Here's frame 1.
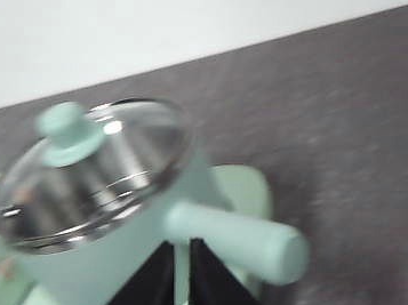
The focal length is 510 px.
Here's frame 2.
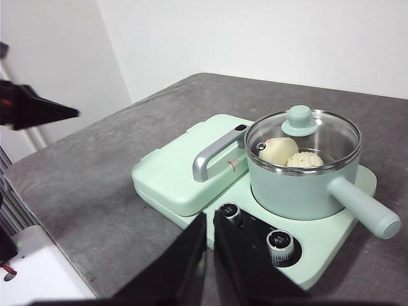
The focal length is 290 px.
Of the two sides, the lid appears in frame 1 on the left.
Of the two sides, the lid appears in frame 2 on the right.
